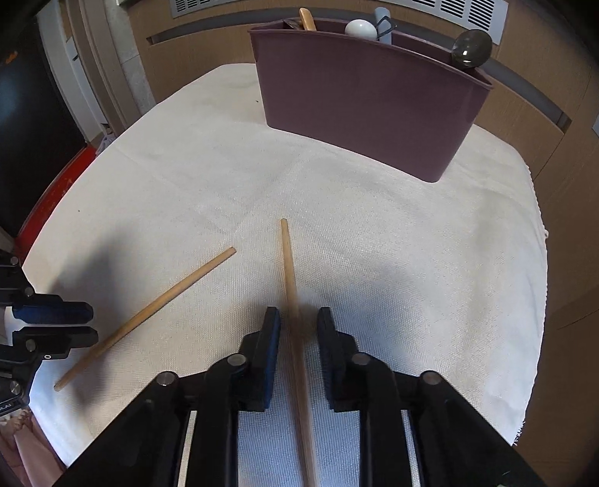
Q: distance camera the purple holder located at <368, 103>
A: 0.148 m
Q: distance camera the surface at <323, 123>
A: 0.184 m
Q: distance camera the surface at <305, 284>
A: 0.135 m
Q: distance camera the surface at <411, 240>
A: 0.149 m
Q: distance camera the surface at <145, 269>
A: 0.141 m
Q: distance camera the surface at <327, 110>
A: 0.171 m
